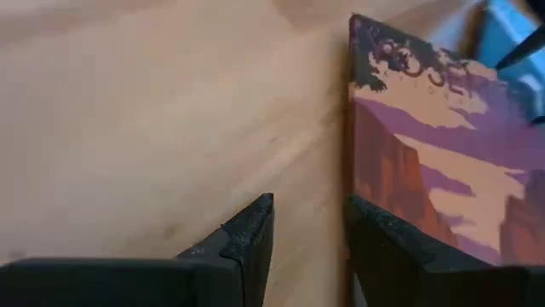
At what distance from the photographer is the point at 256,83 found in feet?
0.422

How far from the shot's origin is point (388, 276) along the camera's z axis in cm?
6.2

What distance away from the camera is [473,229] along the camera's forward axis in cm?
13.4

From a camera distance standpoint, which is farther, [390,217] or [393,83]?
[393,83]

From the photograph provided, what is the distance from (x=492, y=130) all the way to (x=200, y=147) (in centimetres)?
17.0

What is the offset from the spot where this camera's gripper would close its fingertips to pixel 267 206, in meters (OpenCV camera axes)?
(-0.012, -0.003, -0.020)

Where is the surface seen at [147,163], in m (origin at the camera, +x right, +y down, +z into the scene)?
(-0.045, 0.002, 0.097)

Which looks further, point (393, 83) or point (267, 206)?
point (393, 83)

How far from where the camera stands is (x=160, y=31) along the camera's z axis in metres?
0.116

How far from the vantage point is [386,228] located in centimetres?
7.0

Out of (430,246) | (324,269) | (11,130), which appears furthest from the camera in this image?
(324,269)

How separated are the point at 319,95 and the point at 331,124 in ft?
0.053

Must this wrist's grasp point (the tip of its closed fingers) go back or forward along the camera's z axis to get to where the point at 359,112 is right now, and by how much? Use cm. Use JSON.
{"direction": "forward", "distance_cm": 2.4}

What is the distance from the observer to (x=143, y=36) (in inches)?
4.42

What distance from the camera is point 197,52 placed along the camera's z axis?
12.0 cm

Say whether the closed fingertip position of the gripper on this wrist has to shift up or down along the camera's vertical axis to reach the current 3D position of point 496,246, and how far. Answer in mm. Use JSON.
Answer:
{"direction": "down", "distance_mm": 26}

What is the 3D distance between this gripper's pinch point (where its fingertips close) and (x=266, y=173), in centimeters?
1.9

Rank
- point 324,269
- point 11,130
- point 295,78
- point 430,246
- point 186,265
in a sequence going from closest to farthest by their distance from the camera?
point 186,265, point 430,246, point 11,130, point 324,269, point 295,78

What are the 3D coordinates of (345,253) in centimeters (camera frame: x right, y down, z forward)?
(3.0, 4.2, 11.9)

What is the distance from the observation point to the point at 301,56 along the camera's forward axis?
0.146 meters

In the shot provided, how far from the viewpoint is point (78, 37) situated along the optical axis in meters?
0.101

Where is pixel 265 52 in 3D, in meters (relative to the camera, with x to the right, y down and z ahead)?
(-0.005, -0.052, 0.137)

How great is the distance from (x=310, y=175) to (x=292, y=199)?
15 mm

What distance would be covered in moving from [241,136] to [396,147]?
76 millimetres

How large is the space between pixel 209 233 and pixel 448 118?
142mm

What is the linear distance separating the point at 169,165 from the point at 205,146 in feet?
0.051

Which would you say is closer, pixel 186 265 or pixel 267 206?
pixel 186 265
